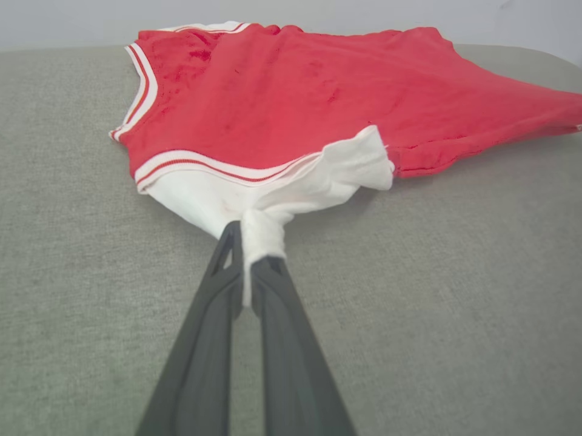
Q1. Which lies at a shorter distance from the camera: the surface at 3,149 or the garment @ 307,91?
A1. The surface at 3,149.

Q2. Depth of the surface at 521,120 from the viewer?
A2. 30.7cm.

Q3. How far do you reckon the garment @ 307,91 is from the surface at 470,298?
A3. 21.9cm.

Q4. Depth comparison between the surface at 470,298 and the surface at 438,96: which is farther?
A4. The surface at 438,96.

